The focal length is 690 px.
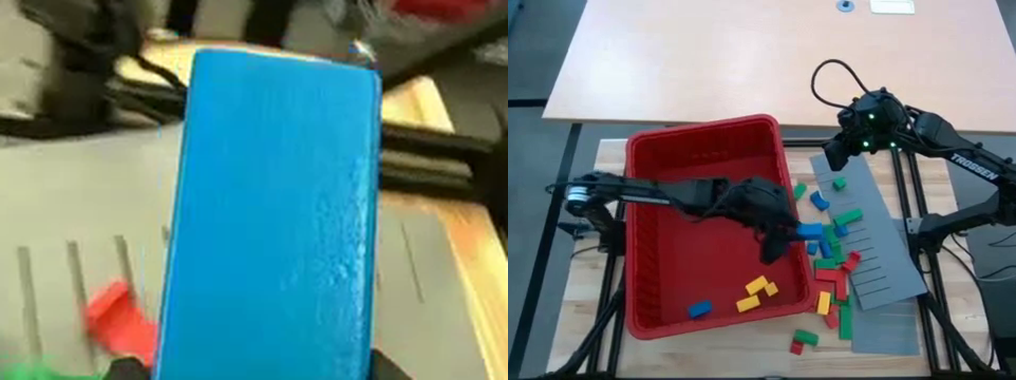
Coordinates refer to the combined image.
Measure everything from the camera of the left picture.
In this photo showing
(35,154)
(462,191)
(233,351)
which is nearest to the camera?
(233,351)

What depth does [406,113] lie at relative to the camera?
0.69 meters

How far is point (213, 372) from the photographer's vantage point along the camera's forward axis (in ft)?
0.31

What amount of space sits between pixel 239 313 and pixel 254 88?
0.04 metres

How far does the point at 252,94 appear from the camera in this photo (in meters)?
0.11

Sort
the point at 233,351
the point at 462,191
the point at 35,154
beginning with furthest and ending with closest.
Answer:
the point at 462,191 > the point at 35,154 > the point at 233,351

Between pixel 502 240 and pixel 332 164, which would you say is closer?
pixel 332 164

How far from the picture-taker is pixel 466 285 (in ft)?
1.81

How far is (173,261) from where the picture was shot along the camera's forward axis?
3.90 inches

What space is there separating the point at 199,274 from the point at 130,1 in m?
0.40

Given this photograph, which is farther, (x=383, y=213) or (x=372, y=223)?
(x=383, y=213)

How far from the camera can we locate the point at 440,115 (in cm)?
70.0

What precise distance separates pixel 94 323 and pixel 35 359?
41 millimetres

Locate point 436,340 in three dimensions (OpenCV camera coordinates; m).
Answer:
(0.130, 0.109, 0.501)

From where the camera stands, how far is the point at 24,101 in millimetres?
528

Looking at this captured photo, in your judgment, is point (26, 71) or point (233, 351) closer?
point (233, 351)

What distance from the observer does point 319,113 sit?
0.11m

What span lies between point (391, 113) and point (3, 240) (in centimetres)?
39.6

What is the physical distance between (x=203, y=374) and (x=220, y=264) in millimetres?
16

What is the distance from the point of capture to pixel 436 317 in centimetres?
51.7

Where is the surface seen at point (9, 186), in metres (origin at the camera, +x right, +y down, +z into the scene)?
(-0.173, -0.003, 0.474)

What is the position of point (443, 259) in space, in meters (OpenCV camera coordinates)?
(0.149, 0.057, 0.563)

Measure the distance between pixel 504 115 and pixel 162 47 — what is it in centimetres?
31.7
